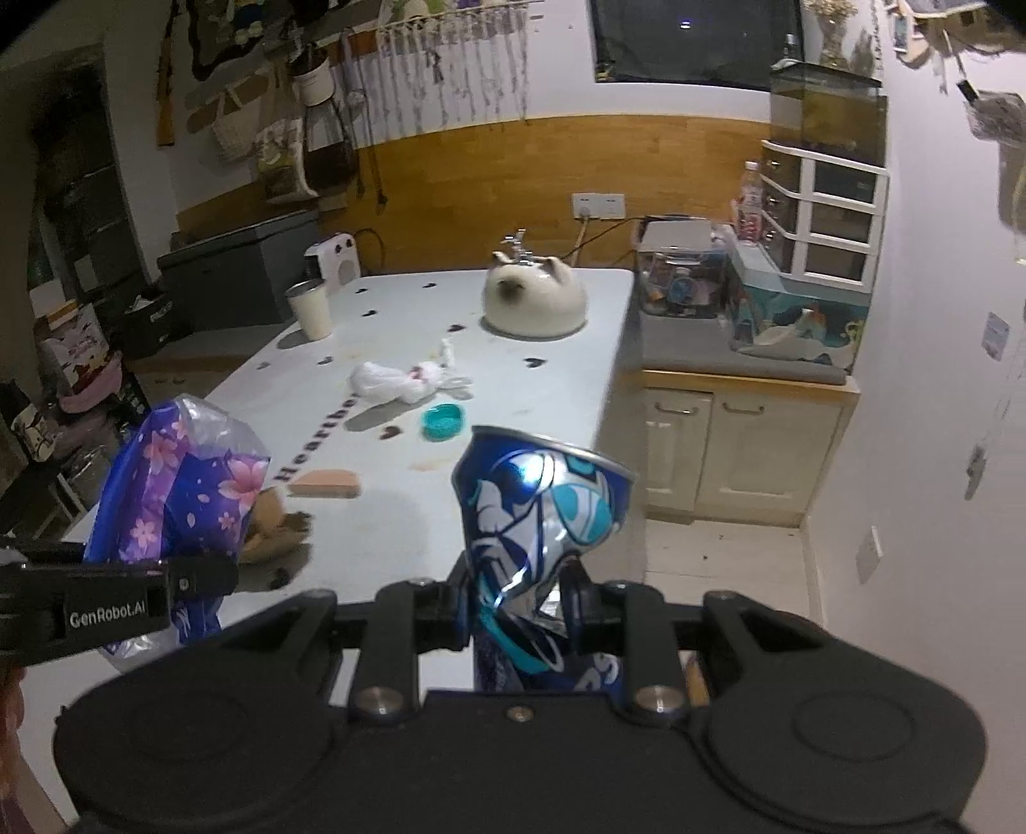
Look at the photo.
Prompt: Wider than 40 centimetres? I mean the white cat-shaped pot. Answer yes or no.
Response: no

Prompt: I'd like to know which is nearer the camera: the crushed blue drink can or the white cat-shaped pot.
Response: the crushed blue drink can

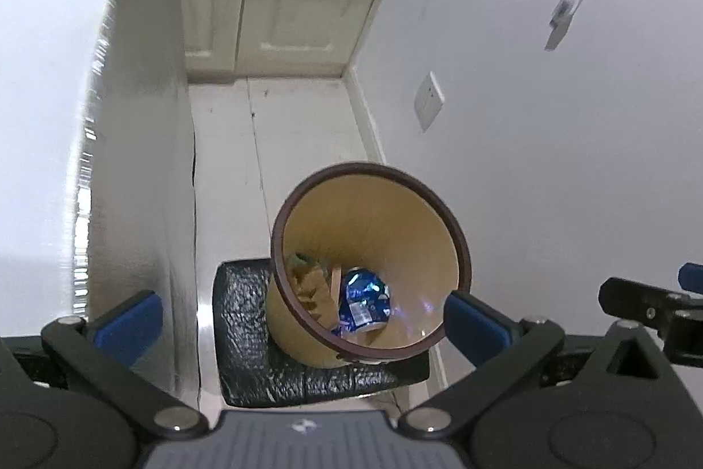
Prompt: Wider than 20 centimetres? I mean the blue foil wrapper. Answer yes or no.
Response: no

